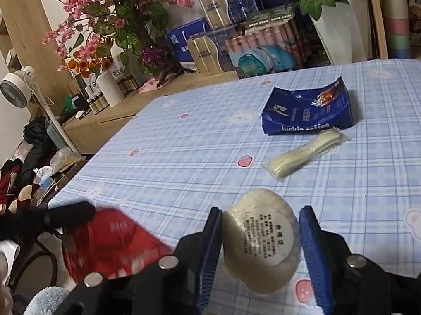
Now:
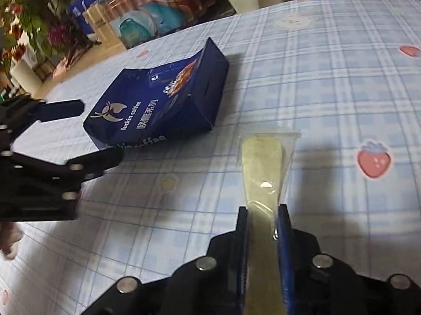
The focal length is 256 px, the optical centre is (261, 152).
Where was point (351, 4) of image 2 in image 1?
[415, 64]
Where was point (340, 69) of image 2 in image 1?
[415, 101]
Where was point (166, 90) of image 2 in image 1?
[314, 104]
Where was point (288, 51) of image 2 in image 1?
[383, 91]
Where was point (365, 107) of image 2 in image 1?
out of view
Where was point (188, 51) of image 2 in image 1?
[311, 85]
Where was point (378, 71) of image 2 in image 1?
out of view
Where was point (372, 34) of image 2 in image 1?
out of view
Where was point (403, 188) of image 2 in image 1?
out of view
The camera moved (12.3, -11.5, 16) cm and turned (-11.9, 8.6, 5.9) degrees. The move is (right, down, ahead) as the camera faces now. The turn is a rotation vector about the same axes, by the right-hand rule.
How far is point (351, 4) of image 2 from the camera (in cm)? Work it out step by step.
Same point in image 1: (415, 64)
Lens distortion: too large to triangulate
Depth: about 33.7 cm
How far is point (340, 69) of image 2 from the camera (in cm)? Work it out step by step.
Same point in image 1: (415, 101)
Lens distortion: too large to triangulate
Depth: about 23.8 cm
